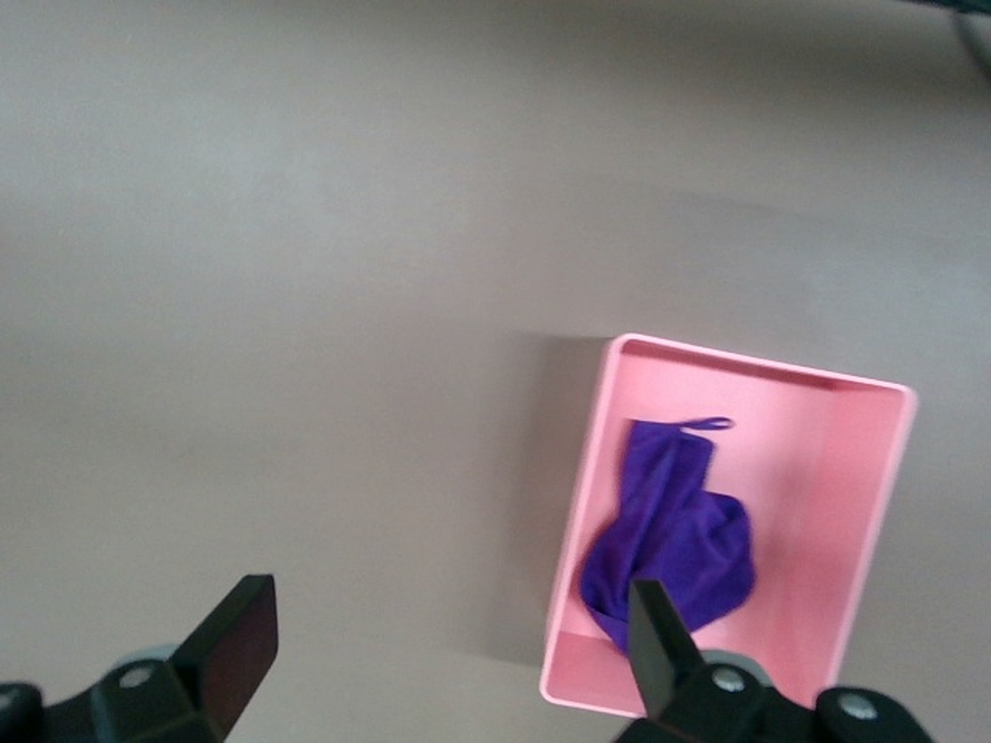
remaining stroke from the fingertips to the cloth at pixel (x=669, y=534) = 39.0 cm
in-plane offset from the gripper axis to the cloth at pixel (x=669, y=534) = 17.6 cm to the right / 14.0 cm down
